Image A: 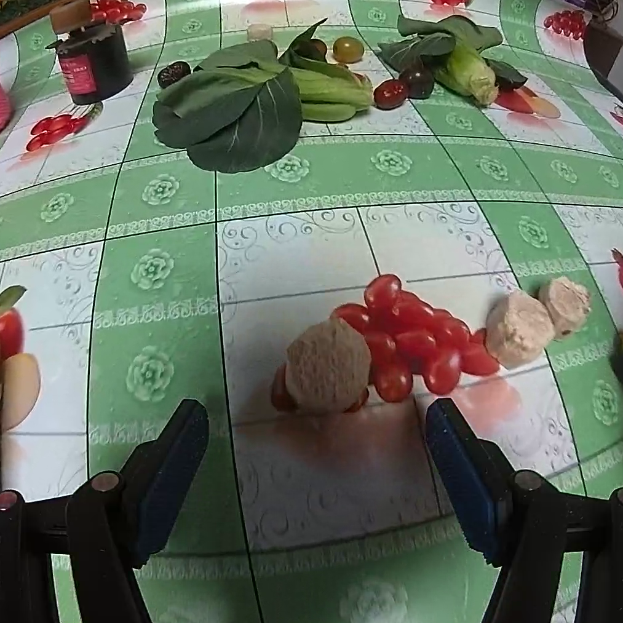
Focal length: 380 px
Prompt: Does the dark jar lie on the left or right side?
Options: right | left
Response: left

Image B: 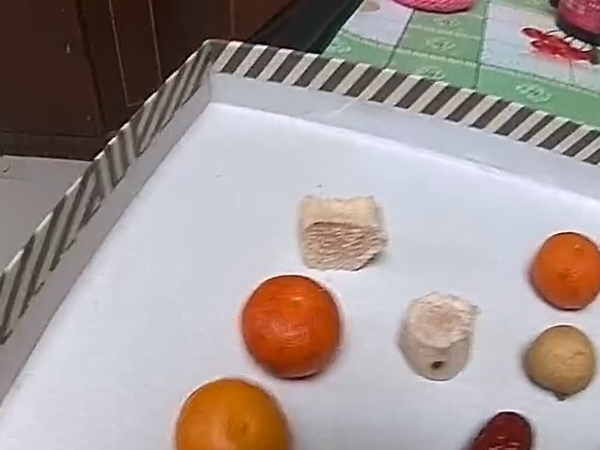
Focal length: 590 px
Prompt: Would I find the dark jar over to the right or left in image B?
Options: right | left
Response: right

